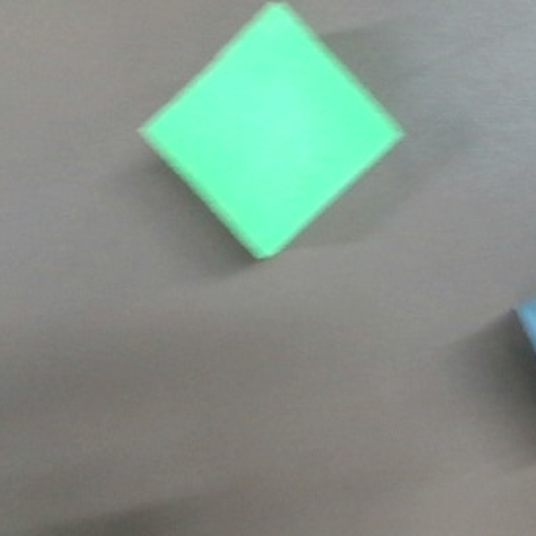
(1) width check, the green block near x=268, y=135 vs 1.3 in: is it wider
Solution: yes
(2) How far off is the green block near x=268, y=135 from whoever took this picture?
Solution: 24.8 cm
